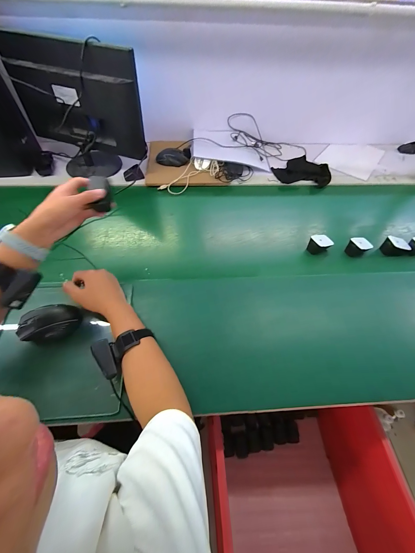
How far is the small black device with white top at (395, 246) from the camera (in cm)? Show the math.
Endpoints: (379, 247), (411, 247)
True size ~ 9.1 cm
Size in pixels = 411 - 379 = 32 px
Focal length ~ 220 px
Depth = focal length * true size / size in pixels = 220 * 9.1 / 32 = 62.6 cm
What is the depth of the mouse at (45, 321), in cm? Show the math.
Endpoints: (16, 330), (83, 318)
True size ~ 14.7 cm
Size in pixels = sqrt((83 - 16)**2 + (330 - 318)**2) = 68 px
Depth = focal length * true size / size in pixels = 220 * 14.7 / 68 = 47.6 cm
